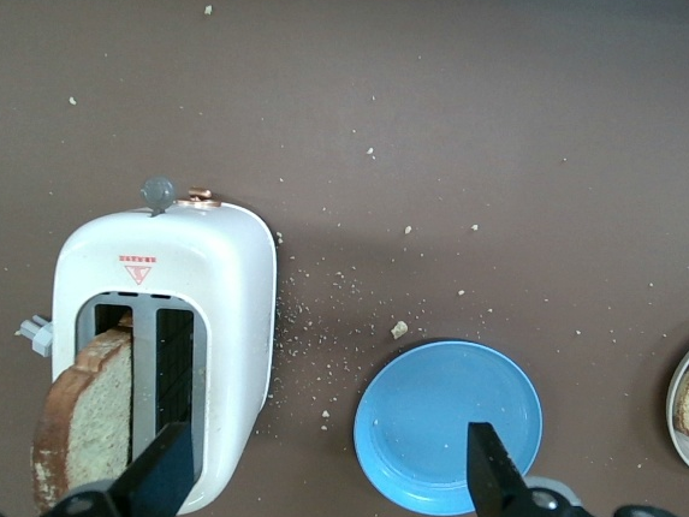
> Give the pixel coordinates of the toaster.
x=231, y=287
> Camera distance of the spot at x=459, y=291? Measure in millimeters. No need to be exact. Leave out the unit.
483
